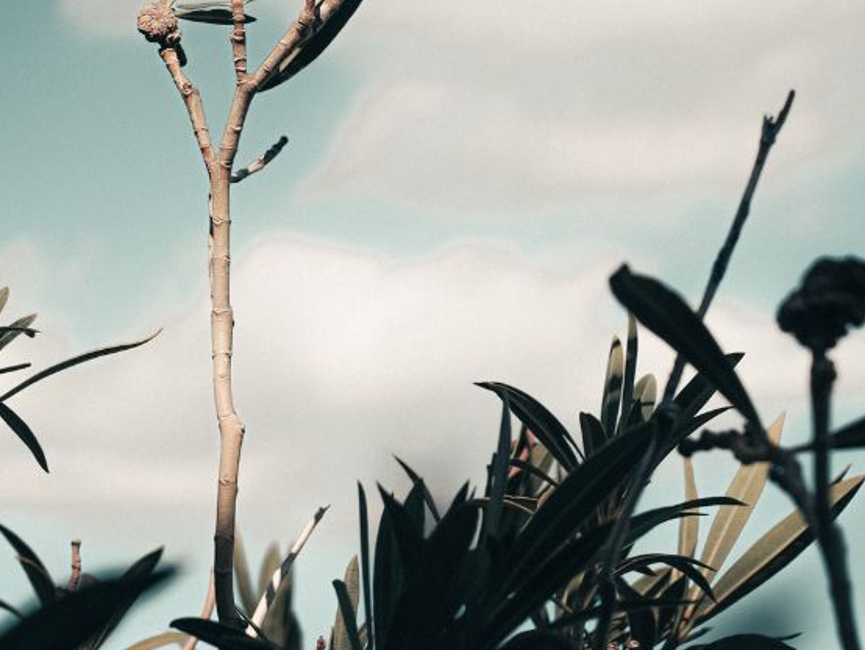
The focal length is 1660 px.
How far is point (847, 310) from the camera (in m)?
0.522
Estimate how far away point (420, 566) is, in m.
0.725
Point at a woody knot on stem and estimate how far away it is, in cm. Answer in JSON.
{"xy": [829, 302], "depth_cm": 52.3}
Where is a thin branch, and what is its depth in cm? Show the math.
Pixel: (745, 202)
Edges: (700, 316), (790, 89)
Size in the image = √((790 - 700)² + (316 - 89)²) = 244 px
Actual size ≈ 9.3 cm
Distance from the camera = focal length · actual size / size in the image = 1660 · 9.3 / 244 = 63.3 cm
